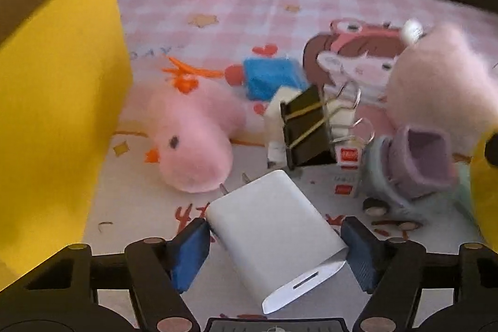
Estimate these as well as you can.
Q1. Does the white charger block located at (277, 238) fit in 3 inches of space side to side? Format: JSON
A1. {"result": true}

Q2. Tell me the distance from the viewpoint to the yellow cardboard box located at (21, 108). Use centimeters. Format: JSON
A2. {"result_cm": 12.4}

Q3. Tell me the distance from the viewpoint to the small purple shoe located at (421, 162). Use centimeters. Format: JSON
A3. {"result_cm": 16.8}

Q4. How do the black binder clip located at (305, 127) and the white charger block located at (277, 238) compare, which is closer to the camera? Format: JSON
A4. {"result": "white charger block"}

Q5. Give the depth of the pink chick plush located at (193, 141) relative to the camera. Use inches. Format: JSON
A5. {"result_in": 7.4}

